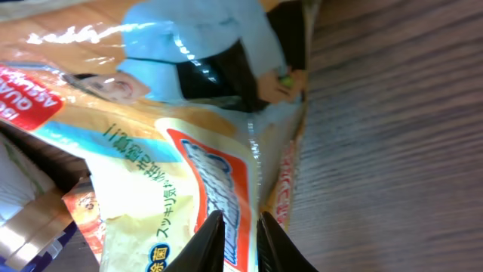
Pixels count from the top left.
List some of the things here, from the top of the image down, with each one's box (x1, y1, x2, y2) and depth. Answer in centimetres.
plastic food bag: [0, 134, 77, 272]; 16.3 cm
plastic food bag: [63, 178, 106, 262]; 15.2 cm

